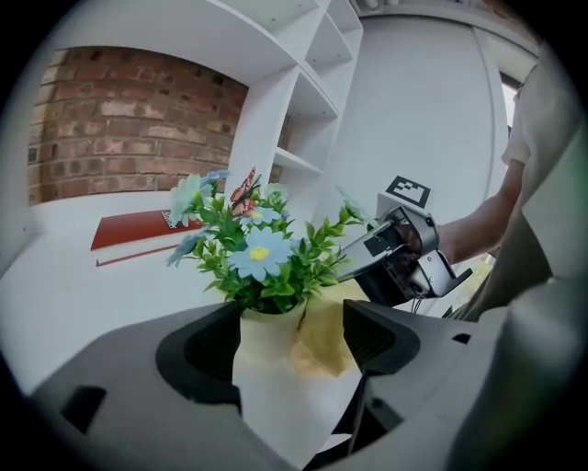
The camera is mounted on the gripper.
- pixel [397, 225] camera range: 13.6 cm
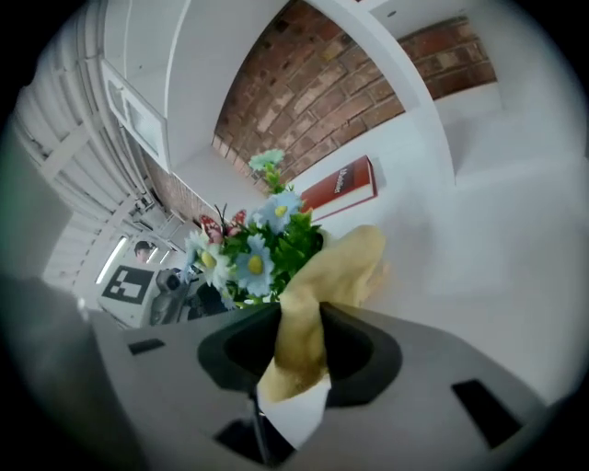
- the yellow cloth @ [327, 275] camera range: 11.0 cm
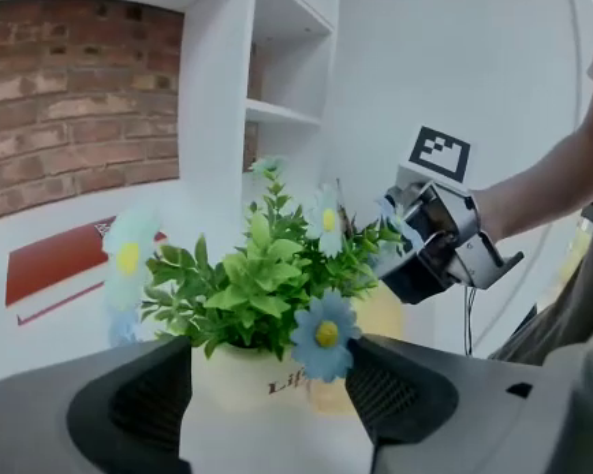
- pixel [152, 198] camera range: 42.3 cm
